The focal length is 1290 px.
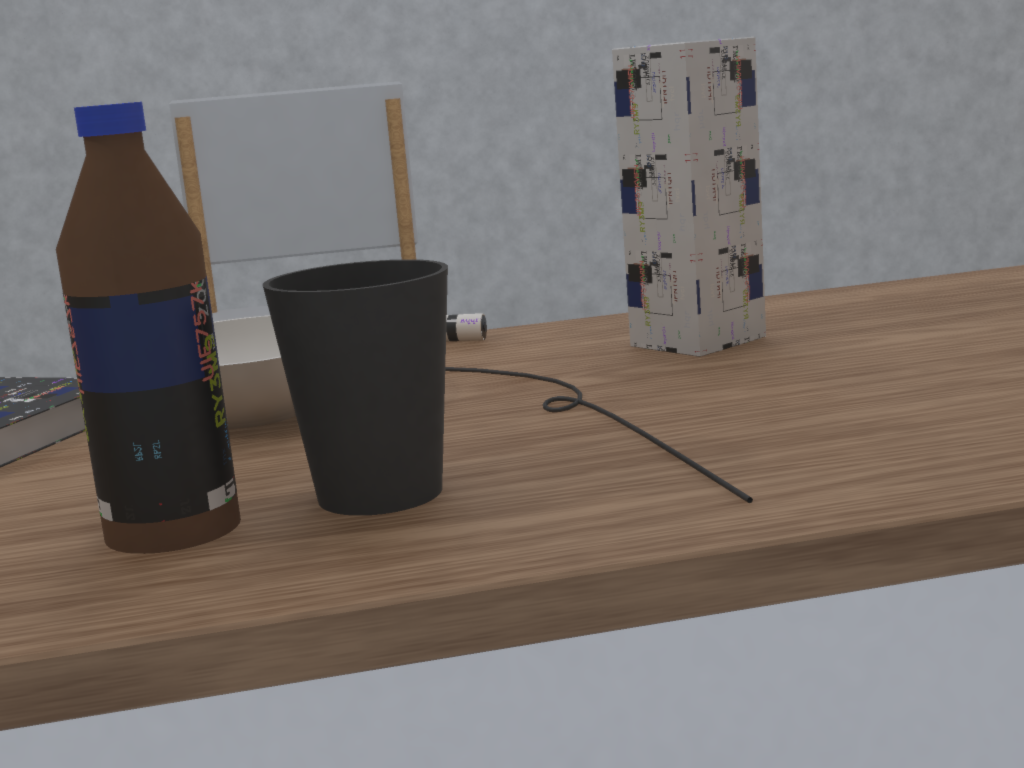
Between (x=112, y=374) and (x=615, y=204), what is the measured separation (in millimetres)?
3425

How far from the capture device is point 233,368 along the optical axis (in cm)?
75.8

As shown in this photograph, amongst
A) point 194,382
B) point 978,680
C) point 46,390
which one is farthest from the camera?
point 978,680

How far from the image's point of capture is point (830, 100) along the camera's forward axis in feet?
12.89

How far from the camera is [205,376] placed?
60.2cm

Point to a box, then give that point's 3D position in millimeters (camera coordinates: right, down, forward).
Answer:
(691,194), at (121, -128, 869)

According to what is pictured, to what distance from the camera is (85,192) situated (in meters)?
0.58

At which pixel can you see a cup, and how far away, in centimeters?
(366,378), 60.4 centimeters

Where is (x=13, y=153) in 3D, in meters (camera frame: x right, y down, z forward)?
(-1.429, -0.661, 3.701)

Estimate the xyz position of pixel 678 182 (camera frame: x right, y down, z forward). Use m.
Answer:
(0.113, -0.137, 0.876)

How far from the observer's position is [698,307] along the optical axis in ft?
2.91

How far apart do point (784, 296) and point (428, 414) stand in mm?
539

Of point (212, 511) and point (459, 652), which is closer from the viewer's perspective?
point (459, 652)

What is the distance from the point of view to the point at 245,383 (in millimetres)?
764

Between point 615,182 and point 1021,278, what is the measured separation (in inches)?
113.63

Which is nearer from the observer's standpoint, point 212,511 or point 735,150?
point 212,511

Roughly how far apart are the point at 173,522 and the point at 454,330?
1.424ft

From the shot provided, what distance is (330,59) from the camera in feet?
12.27

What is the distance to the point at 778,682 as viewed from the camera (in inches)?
70.64
